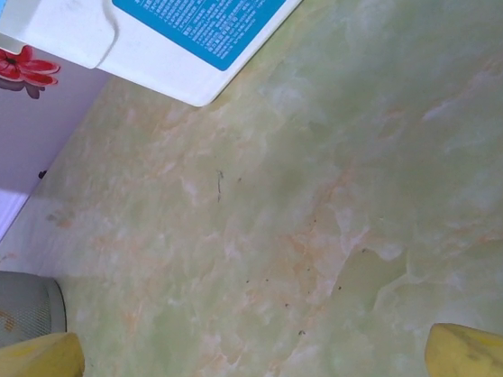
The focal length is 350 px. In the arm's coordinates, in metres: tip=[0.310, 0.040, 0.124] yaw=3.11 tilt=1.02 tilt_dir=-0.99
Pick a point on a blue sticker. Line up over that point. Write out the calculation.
Blue sticker: pixel (213, 24)
Going straight down, the gripper lands at: (411, 335)
Offset right in the picture ≈ -0.079 m
Offset up in the picture ≈ 0.210 m
Picture right, in the arm's axes = (cos(yaw), sin(yaw)) = (cos(3.11), sin(3.11)) = (-1.000, 0.032)
Picture up, in the arm's axes = (-sin(yaw), cos(yaw)) = (-0.032, -1.000)
Move = offset right · picture right + offset up · picture up = -0.079 · (-1.000, 0.032) + 0.210 · (-0.032, -1.000) = (0.072, -0.213) m
New position = tip + move = (0.310, 0.040) + (0.072, -0.213) = (0.382, -0.173) m
Length of the move = √(0.072² + (-0.213)²) = 0.225 m
Lined up before the move (within 0.02 m)? 0.225 ≥ 0.02, so no
